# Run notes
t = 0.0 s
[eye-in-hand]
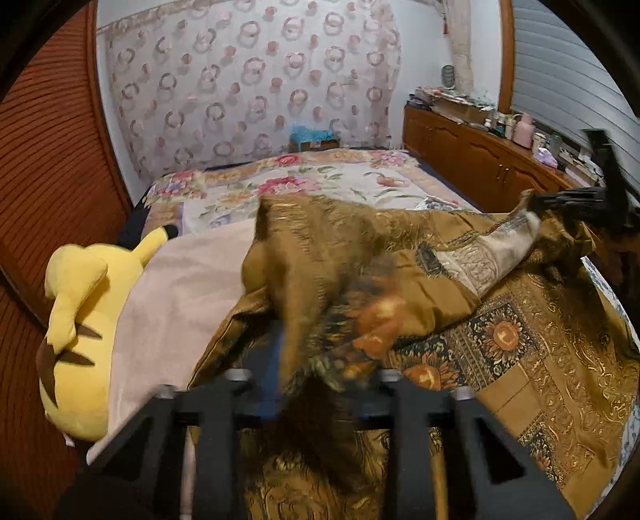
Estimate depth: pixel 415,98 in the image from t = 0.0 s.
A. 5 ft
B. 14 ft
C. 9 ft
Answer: A
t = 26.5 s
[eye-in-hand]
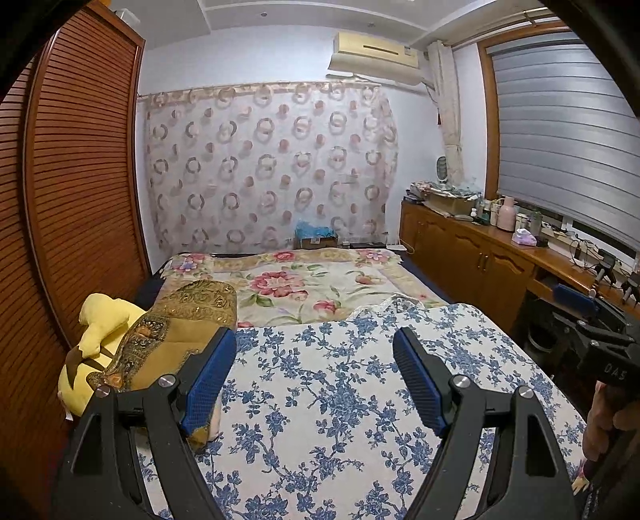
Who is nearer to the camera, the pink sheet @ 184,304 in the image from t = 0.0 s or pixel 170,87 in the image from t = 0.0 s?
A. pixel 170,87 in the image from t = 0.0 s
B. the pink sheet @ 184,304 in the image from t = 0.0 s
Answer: B
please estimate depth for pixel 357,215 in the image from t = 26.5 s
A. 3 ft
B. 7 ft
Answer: B
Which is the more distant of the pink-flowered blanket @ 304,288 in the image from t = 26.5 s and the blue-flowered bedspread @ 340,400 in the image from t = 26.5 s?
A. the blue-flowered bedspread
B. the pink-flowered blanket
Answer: B
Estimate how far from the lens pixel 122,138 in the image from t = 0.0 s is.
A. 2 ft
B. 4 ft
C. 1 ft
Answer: B
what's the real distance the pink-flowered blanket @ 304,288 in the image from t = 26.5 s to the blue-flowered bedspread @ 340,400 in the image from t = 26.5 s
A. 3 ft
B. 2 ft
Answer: A
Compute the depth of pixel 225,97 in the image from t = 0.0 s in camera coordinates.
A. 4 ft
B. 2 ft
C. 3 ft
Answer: A
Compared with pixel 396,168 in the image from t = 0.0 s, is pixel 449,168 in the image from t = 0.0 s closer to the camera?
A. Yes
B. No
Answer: B
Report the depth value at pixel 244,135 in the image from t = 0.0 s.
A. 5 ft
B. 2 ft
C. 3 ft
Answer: A
